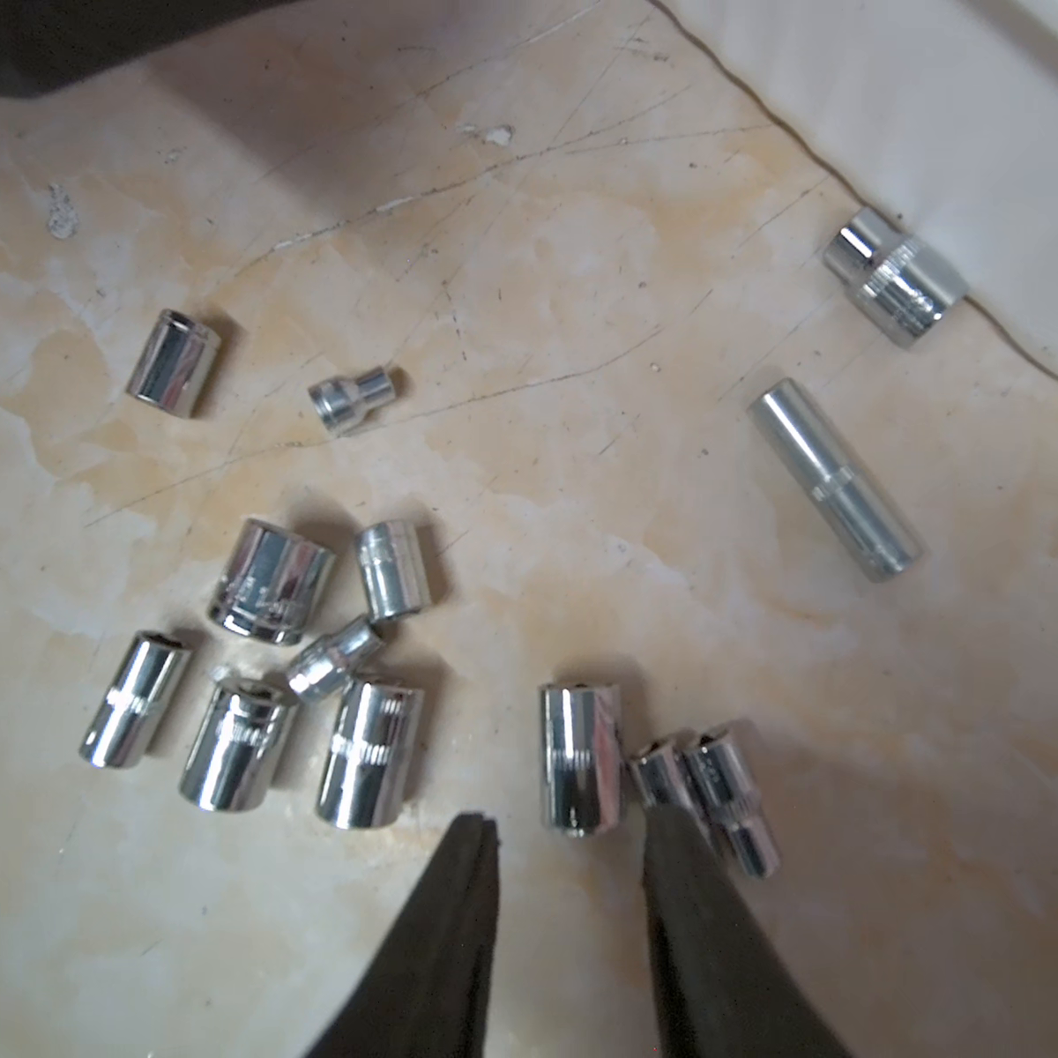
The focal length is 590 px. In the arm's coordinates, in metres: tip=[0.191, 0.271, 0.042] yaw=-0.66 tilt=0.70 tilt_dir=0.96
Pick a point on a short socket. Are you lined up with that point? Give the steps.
Short socket: pixel (892, 276)
Where the gripper would land if lowered vertically: (568, 824)
Error right in the picture ≈ 0.073 m
Error up in the picture ≈ 0.108 m
Picture right, in the arm's axes = (cos(yaw), sin(yaw)) = (cos(-0.66), sin(-0.66)) = (0.790, -0.613)
Picture up, in the arm's axes = (-sin(yaw), cos(yaw)) = (0.613, 0.790)
Move = error right × picture right + error up × picture up = 0.073 × (0.790, -0.613) + 0.108 × (0.613, 0.790) = (0.124, 0.041) m
New position = tip + move = (0.191, 0.271) + (0.124, 0.041) = (0.315, 0.312) m
Distance to move = √(0.124² + 0.041²) = 0.131 m
Lined up (within 0.02 m)? 0.131 ≥ 0.02, so no
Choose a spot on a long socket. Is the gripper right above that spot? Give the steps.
Long socket: pixel (836, 478)
Where the gripper would land if lowered vertically: (568, 824)
Error right in the picture ≈ 0.062 m
Error up in the picture ≈ 0.068 m
Picture right, in the arm's axes = (cos(yaw), sin(yaw)) = (cos(-0.66), sin(-0.66)) = (0.790, -0.613)
Picture up, in the arm's axes = (-sin(yaw), cos(yaw)) = (0.613, 0.790)
Move = error right × picture right + error up × picture up = 0.062 × (0.790, -0.613) + 0.068 × (0.613, 0.790) = (0.091, 0.016) m
New position = tip + move = (0.191, 0.271) + (0.091, 0.016) = (0.282, 0.287) m
Distance to move = √(0.091² + 0.016²) = 0.092 m
Lined up (within 0.02 m)? 0.092 ≥ 0.02, so no
